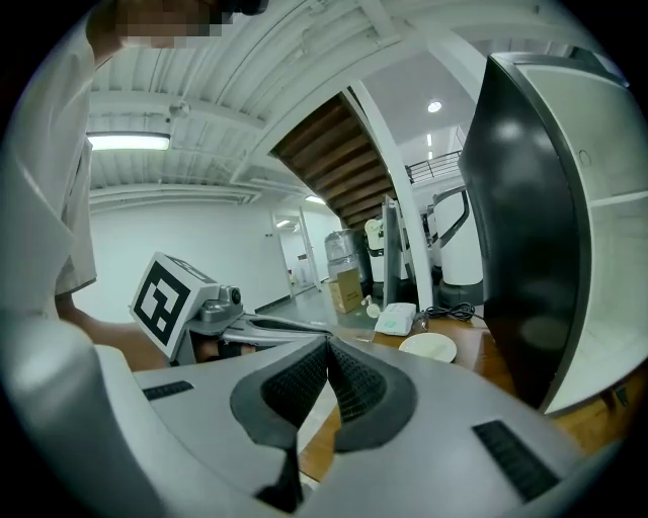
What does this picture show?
It shows a wide-angle view from a gripper over a wooden surface in a white room, with a person holding a marker-tagged device on the left and a big black panel on the right.
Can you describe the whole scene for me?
A fisheye view looks out over a grey gripper with black textured pads, above a wooden surface in a bright white indoor space. A person in a white top is on the left beside a handheld device carrying a black-and-white square marker, and a large black panel with a pale side stands on the right. In the background there are wooden stairs seen from below, a cardboard box, a doorway and white machines.
Which is closer: point [217, 235], point [204, 170]?
Point [204, 170].
Please tell me the depth of the plate at [427, 348] as seen from the camera. Give it in metres.
0.39m.
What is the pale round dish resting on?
It is resting on a brown wooden surface.
Say the depth of point [439, 321]. Give it in metres.
0.53m.
How far does the camera sit from point [305, 149], in metres?
2.33m.
